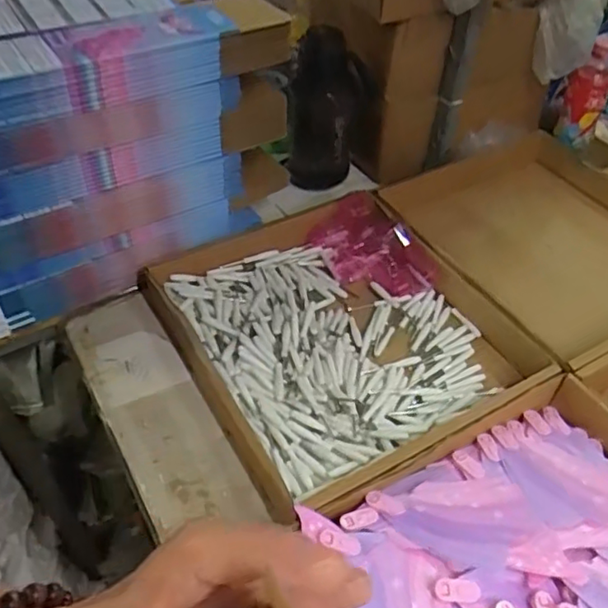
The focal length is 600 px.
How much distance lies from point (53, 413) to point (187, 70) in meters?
0.524

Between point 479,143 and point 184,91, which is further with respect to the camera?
point 479,143

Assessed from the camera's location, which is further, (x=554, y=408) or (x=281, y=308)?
(x=281, y=308)

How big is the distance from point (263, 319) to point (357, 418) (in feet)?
0.582

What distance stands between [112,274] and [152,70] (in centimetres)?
25.9

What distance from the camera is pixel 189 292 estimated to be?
2.480 ft

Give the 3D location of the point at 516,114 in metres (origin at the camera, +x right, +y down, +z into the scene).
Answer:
(0.346, -0.308, 0.979)

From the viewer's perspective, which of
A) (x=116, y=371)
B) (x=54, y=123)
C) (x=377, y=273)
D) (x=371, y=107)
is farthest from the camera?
(x=371, y=107)

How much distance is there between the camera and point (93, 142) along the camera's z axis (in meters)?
0.655

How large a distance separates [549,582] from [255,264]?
0.509m

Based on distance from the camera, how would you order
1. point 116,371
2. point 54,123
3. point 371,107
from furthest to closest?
point 371,107, point 116,371, point 54,123

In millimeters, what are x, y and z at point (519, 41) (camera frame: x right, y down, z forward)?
(323, -394, 905)

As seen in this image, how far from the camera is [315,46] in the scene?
845 millimetres

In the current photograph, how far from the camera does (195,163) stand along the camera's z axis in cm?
73.9

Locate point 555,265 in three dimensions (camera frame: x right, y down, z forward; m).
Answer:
(0.371, -0.056, 0.889)

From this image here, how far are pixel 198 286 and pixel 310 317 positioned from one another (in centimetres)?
15.2

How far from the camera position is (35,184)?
0.643 m

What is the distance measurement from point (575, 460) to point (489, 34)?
2.026ft

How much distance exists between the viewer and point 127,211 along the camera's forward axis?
727mm

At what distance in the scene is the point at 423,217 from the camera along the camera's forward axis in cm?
92.4

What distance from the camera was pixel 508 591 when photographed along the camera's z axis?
49.1cm

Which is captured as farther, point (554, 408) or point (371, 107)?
point (371, 107)

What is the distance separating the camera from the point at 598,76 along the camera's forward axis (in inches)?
35.70
